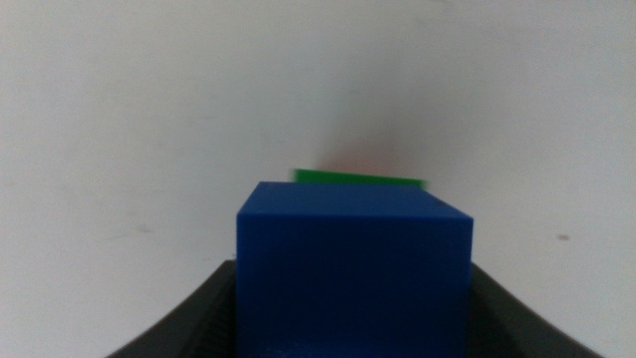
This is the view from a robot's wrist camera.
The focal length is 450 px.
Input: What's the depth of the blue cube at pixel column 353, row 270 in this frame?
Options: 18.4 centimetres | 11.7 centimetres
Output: 11.7 centimetres
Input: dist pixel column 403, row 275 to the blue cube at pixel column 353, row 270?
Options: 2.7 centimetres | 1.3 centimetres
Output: 1.3 centimetres
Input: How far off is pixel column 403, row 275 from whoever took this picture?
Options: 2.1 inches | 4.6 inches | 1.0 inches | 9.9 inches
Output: 4.6 inches
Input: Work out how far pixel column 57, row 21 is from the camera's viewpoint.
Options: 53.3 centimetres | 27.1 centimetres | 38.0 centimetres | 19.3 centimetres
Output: 27.1 centimetres
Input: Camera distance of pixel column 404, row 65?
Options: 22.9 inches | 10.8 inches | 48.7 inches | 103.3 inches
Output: 10.8 inches
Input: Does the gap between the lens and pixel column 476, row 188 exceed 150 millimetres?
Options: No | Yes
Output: Yes
